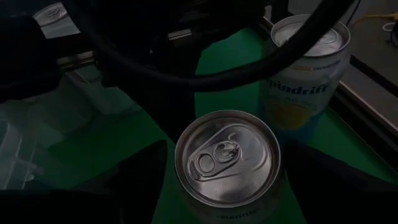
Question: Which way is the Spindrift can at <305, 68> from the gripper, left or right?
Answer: right

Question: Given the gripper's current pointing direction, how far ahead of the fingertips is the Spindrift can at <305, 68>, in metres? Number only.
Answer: 0.048

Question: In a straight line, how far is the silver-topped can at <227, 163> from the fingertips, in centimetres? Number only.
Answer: 0.9

